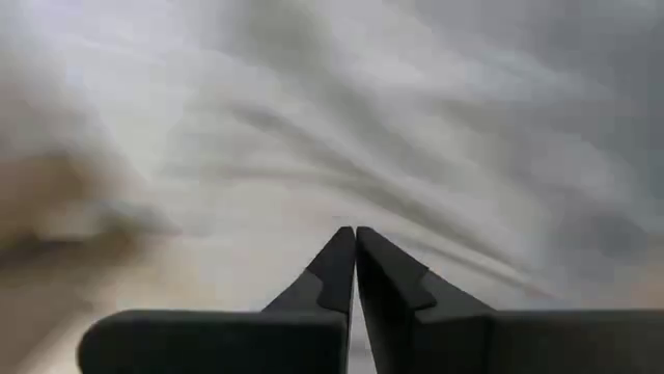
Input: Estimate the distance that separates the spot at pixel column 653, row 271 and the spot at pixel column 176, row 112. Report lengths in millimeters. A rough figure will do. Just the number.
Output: 208
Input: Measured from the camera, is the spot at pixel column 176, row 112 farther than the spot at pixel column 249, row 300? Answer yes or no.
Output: no
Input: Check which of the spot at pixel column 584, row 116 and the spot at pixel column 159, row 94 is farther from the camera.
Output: spot at pixel column 159, row 94
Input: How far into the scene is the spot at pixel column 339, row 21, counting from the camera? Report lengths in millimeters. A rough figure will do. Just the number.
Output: 126
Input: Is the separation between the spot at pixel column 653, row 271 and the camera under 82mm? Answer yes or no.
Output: no
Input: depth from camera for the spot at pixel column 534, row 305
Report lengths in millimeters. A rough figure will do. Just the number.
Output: 137
